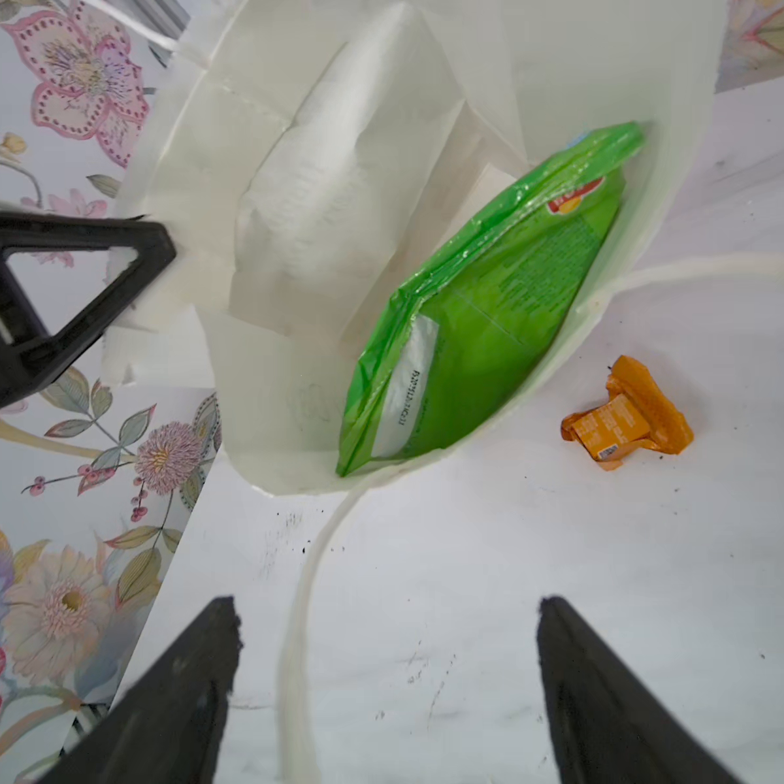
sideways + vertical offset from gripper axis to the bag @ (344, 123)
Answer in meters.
0.022 meters left and 0.095 meters up.
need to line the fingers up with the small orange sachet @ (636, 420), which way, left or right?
Right.
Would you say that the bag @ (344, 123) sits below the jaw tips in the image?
No.
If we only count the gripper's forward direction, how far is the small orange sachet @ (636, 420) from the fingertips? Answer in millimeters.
About 191 millimeters.
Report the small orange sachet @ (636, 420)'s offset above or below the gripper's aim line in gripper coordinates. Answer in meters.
0.069 meters down.
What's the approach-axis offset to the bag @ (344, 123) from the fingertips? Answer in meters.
About 0.181 meters.
